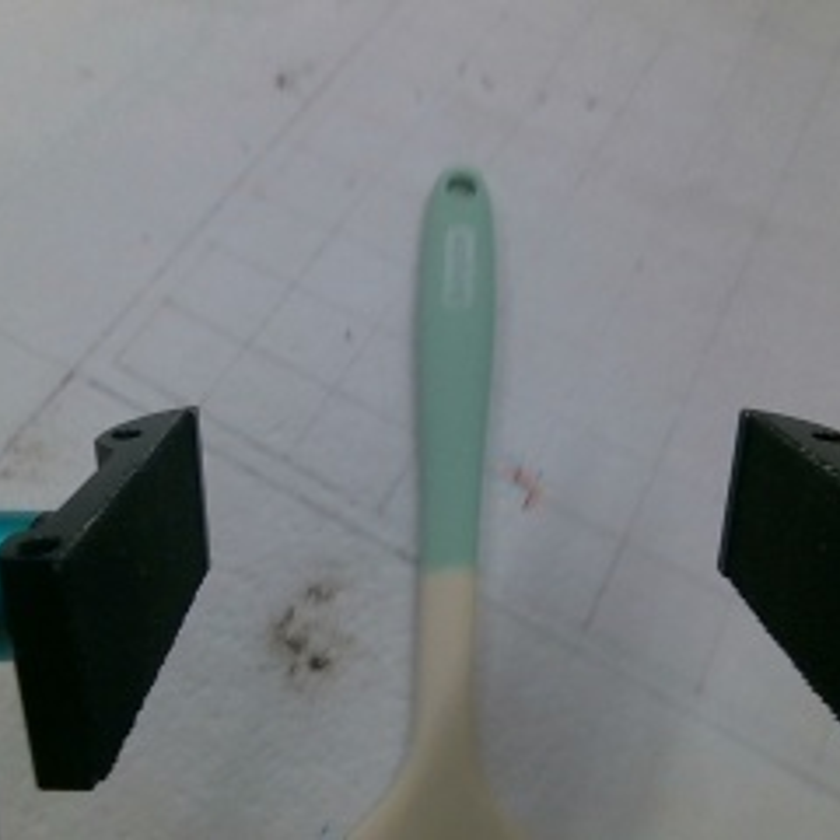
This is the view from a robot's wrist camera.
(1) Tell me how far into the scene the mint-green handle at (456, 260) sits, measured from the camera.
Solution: 19.1 centimetres
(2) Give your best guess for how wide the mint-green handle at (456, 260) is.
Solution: 1.6 centimetres
